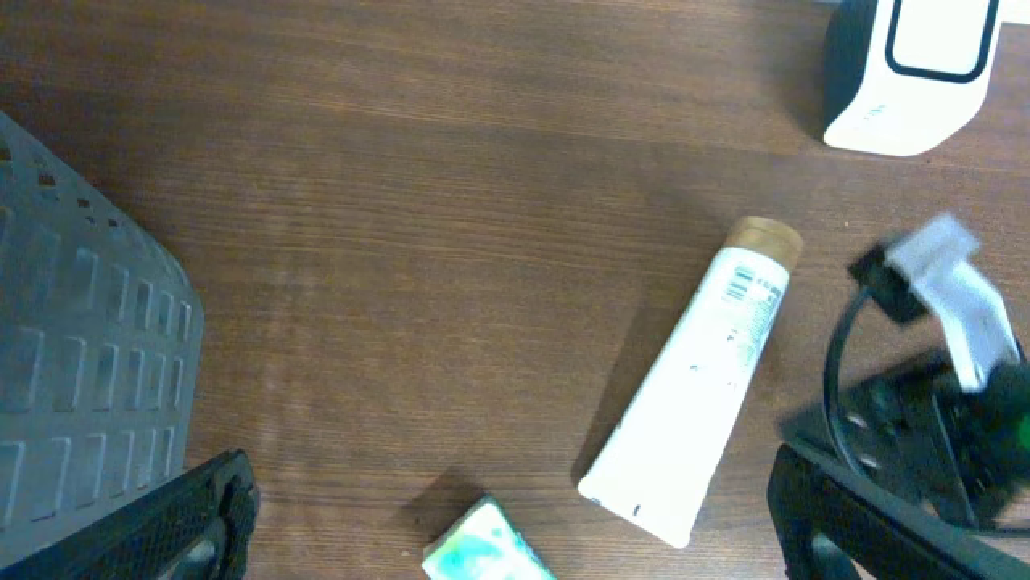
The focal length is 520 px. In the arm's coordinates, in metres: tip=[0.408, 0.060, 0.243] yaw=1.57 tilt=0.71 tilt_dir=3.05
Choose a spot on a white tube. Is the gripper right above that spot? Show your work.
White tube: pixel (689, 405)
Spot straight below the gripper: (484, 438)
Gap right in the picture ≈ 0.128 m
Gap up in the picture ≈ 0.022 m
Picture right, in the arm's axes = (cos(yaw), sin(yaw)) = (cos(1.57), sin(1.57)) = (0.001, 1.000)
Picture up, in the arm's axes = (-sin(yaw), cos(yaw)) = (-1.000, 0.001)
Move = gap right * picture right + gap up * picture up = 0.128 * (0.001, 1.000) + 0.022 * (-1.000, 0.001) = (-0.022, 0.128) m
New position = tip + move = (0.408, 0.060) + (-0.022, 0.128) = (0.386, 0.188) m
Length of the move = sqrt((-0.022)^2 + 0.128^2) = 0.130 m
Lined up (within 0.02 m)? 0.130 >= 0.02, so no
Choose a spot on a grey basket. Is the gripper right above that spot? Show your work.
Grey basket: pixel (82, 355)
Spot straight below the gripper: (484, 438)
Gap right in the picture ≈ -0.160 m
Gap up in the picture ≈ 0.033 m
Picture right, in the arm's axes = (cos(yaw), sin(yaw)) = (cos(1.57), sin(1.57)) = (0.001, 1.000)
Picture up, in the arm's axes = (-sin(yaw), cos(yaw)) = (-1.000, 0.001)
Move = gap right * picture right + gap up * picture up = -0.160 * (0.001, 1.000) + 0.033 * (-1.000, 0.001) = (-0.033, -0.160) m
New position = tip + move = (0.408, 0.060) + (-0.033, -0.160) = (0.375, -0.100) m
Length of the move = sqrt((-0.033)^2 + (-0.160)^2) = 0.163 m
Lined up (within 0.02 m)? 0.163 >= 0.02, so no
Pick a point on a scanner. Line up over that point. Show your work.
Scanner: pixel (906, 73)
Spot straight below the gripper: (484, 438)
Gap right in the picture ≈ 0.282 m
Gap up in the picture ≈ 0.245 m
Picture right, in the arm's axes = (cos(yaw), sin(yaw)) = (cos(1.57), sin(1.57)) = (0.001, 1.000)
Picture up, in the arm's axes = (-sin(yaw), cos(yaw)) = (-1.000, 0.001)
Move = gap right * picture right + gap up * picture up = 0.282 * (0.001, 1.000) + 0.245 * (-1.000, 0.001) = (-0.245, 0.282) m
New position = tip + move = (0.408, 0.060) + (-0.245, 0.282) = (0.163, 0.342) m
Length of the move = sqrt((-0.245)^2 + 0.282^2) = 0.374 m
Lined up before moving (within 0.02 m)? 0.374 >= 0.02, so no
